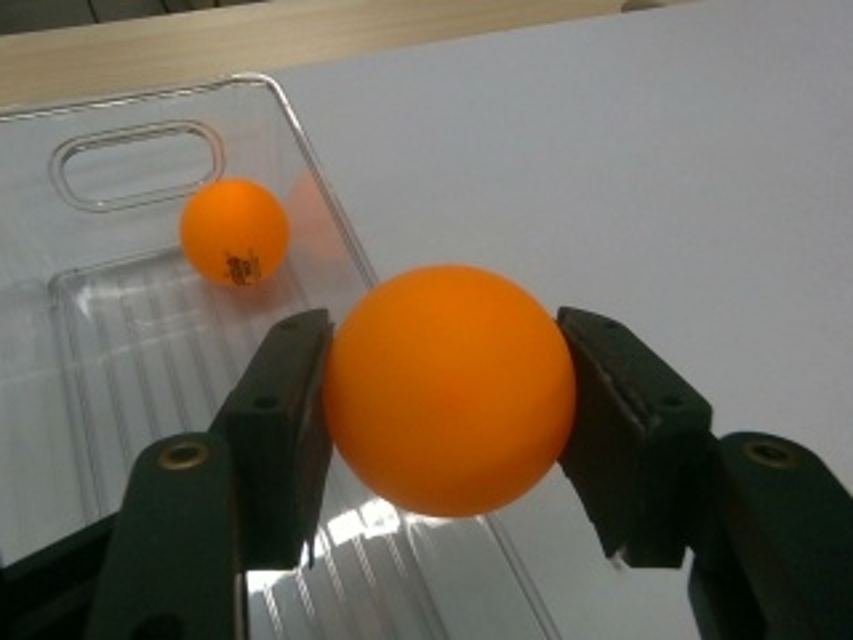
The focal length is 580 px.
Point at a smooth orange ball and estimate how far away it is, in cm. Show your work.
Position in the image: (235, 220)
Edges: (179, 233), (289, 233)
Span in pixels = 289 − 179 = 110 px
Physical span ≈ 3.9 cm
Distance from the camera = focal length × physical span / span in pixels = 580 × 3.9 / 110 = 20.6 cm
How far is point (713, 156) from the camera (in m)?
0.317
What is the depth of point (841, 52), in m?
0.395
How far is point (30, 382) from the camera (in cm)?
20.3
